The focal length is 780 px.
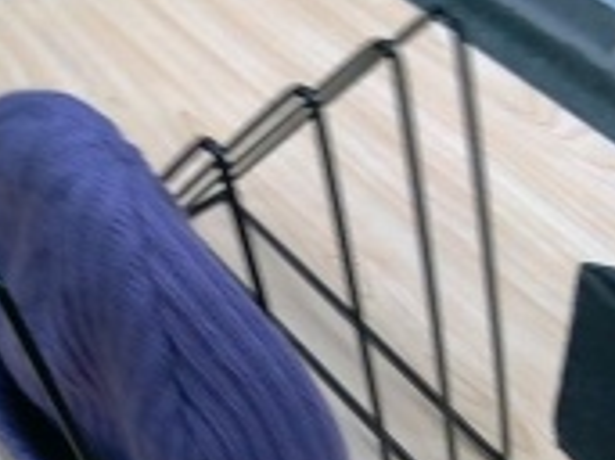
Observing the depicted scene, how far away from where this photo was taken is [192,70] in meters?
0.469

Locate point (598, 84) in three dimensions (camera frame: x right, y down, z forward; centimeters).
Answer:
(49.9, -25.3, 145.1)

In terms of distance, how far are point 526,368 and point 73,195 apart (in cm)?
26.1

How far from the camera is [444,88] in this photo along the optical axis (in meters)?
0.486

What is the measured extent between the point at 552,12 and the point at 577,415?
1.550 m

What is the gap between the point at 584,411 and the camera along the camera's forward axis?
0.310 ft

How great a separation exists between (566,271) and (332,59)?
186 millimetres

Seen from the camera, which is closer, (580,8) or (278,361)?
(278,361)

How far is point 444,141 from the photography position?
45.9 centimetres

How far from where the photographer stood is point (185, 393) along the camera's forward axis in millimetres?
182

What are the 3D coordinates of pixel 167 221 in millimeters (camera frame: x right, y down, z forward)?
(-33, -2, 181)

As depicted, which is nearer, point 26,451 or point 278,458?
point 278,458

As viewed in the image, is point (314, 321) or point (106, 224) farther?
point (314, 321)

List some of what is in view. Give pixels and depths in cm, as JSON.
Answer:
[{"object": "beanie", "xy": [160, 346], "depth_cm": 17.9}]

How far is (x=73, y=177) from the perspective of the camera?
7.11 inches

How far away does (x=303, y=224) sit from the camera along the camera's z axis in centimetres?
40.8

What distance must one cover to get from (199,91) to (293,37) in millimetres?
77

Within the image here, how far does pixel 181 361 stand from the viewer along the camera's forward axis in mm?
180
